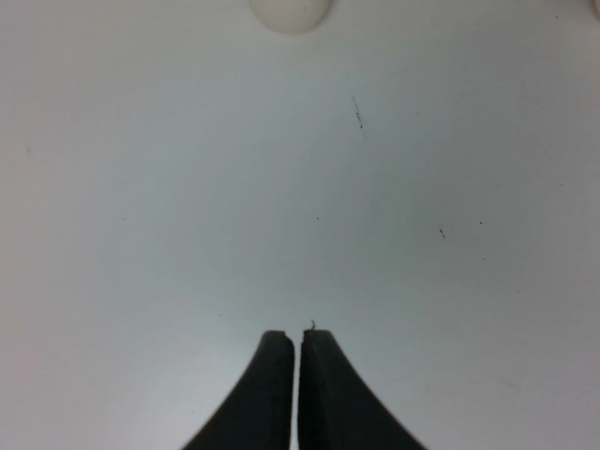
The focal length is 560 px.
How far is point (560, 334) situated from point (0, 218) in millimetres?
280

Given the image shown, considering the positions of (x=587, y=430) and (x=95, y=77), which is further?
(x=95, y=77)

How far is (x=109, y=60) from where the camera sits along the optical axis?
290 millimetres

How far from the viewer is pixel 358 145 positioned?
0.926 ft

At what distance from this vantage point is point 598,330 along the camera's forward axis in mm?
270

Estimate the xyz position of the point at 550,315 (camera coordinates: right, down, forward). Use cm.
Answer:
(11.9, 4.3, 27.1)

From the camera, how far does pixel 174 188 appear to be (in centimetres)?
28.2

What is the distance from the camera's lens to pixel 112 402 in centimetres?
27.2

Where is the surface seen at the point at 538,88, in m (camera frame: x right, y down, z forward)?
(0.117, -0.067, 0.283)

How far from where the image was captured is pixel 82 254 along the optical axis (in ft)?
0.917

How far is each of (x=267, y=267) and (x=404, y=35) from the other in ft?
0.444

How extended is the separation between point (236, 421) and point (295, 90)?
0.745ft

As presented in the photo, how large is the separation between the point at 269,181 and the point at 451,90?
0.331 feet

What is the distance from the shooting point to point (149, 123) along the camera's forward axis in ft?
0.938

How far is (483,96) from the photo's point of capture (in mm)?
283

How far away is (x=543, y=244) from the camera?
275 mm

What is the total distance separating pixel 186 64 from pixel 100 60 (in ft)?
0.147

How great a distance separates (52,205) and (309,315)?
141 mm

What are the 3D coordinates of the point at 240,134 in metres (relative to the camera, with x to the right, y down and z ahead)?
(-0.030, -0.046, 0.284)

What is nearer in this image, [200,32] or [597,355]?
[597,355]
